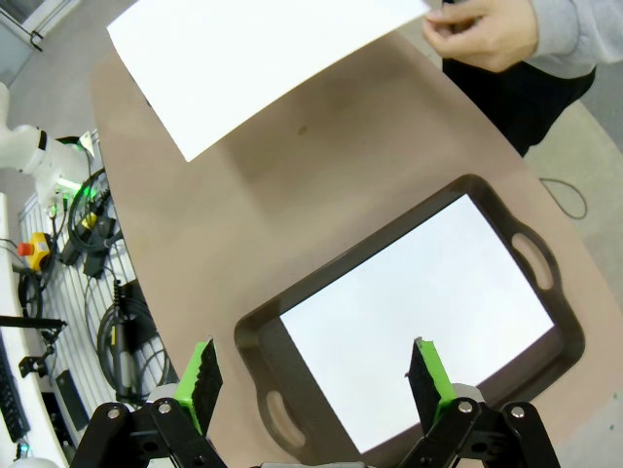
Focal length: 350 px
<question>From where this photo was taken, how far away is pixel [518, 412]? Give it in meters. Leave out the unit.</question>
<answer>0.09</answer>
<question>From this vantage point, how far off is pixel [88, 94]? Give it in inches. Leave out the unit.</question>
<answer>80</answer>
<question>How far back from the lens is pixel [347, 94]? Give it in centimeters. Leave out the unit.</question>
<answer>52</answer>
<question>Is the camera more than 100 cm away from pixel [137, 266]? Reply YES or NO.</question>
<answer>NO.</answer>
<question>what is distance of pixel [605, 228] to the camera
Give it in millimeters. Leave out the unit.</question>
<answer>1149</answer>
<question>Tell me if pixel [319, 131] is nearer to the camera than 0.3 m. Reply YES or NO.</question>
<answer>NO.</answer>
